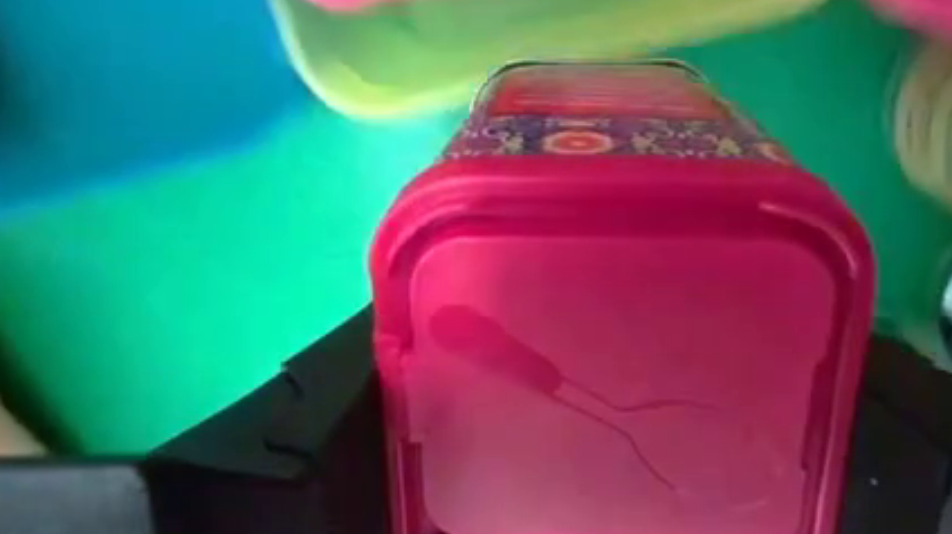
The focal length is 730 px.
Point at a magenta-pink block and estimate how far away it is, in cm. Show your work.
Pixel: (616, 366)
Endpoints: (373, 324), (870, 324)
Size in the image = 870 - 373 = 497 px
True size ≈ 4.5 cm
Distance = focal length * true size / size in the image = 730 * 4.5 / 497 = 6.6 cm
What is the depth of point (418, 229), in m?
0.07
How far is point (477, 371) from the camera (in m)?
0.07
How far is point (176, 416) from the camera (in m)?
0.28
